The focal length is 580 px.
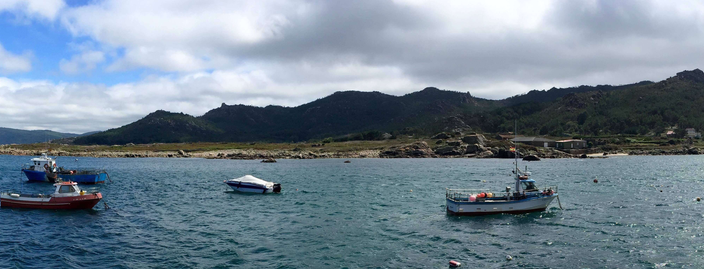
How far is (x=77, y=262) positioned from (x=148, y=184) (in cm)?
5142

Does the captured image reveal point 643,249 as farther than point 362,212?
No

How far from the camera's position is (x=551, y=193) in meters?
49.1

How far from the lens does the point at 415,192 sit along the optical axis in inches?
2664

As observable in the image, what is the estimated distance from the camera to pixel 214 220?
42.8 meters

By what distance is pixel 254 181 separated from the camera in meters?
64.3

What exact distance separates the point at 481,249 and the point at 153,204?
33332 millimetres

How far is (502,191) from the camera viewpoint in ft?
228

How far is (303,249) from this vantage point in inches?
1242

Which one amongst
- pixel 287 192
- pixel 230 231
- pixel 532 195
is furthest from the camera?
pixel 287 192

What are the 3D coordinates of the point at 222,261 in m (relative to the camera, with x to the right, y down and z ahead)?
(-6.51, 6.34, 28.10)

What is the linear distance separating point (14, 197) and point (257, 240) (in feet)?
82.6

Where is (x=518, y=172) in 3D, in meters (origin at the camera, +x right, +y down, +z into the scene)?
(14.15, 3.41, 51.95)

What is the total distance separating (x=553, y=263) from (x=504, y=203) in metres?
18.3

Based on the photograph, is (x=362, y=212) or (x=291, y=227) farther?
(x=362, y=212)

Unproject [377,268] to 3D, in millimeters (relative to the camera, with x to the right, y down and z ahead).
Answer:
(1137, 6326, 27165)

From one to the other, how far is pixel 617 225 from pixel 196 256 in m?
29.4

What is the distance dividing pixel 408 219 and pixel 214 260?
64.4 ft

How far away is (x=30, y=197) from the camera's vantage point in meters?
45.3

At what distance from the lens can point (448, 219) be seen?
4484 centimetres

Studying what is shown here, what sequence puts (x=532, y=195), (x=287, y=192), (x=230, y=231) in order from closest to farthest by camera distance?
(x=230, y=231) < (x=532, y=195) < (x=287, y=192)

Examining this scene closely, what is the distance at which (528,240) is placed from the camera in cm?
3572
